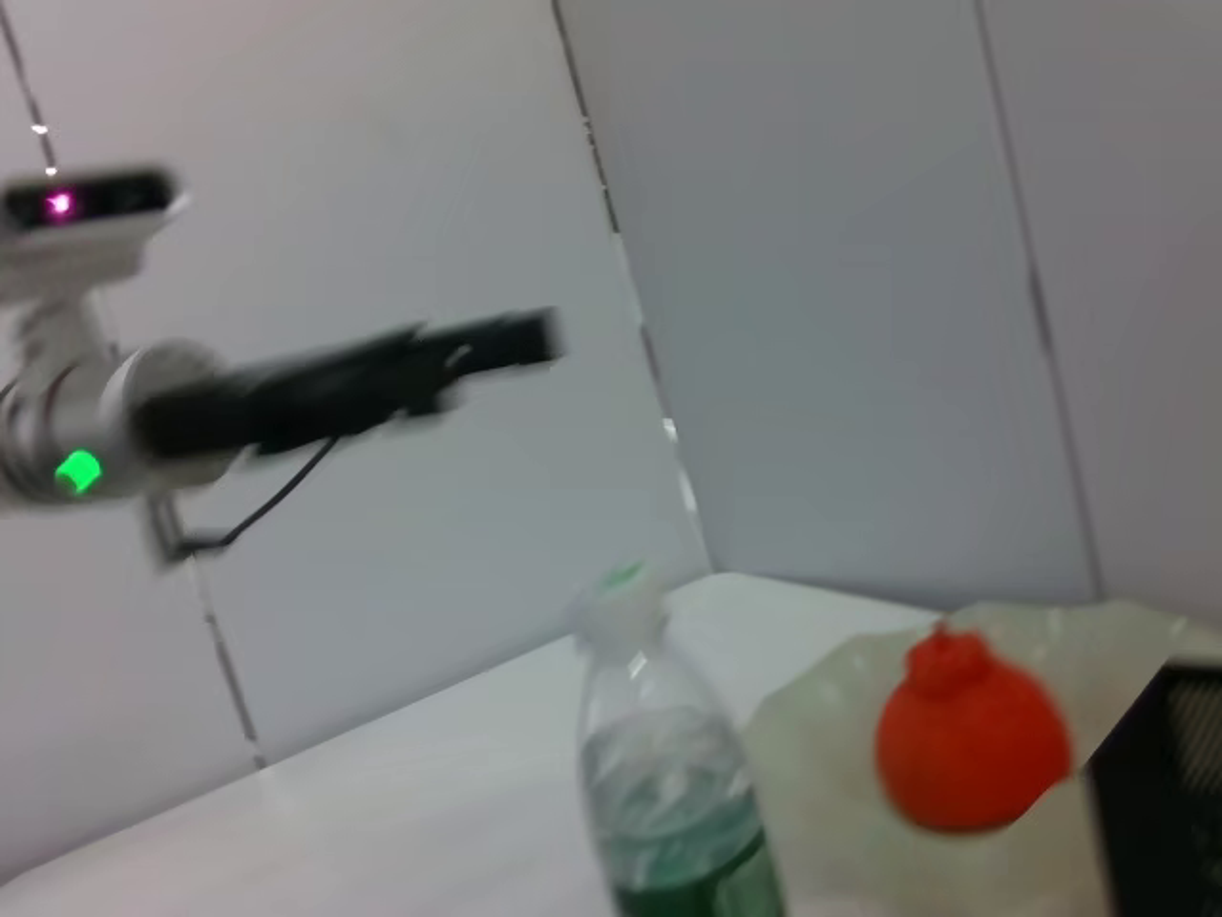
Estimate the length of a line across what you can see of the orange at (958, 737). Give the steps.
Actual size ~ 8.2 cm
Opposite edges: (889, 797), (1031, 676)
Size in the image = sqrt((1031 - 889)**2 + (797 - 676)**2) = 187 px
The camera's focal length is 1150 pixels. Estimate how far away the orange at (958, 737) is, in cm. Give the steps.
Depth = focal length * actual size / size in the image = 1150 * 8.2 / 187 = 50.4 cm
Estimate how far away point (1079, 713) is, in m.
0.544
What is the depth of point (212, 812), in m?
0.789
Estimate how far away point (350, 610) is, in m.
0.886
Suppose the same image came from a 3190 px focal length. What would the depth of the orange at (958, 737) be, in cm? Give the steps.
Depth = focal length * actual size / size in the image = 3190 * 8.2 / 187 = 139.9 cm
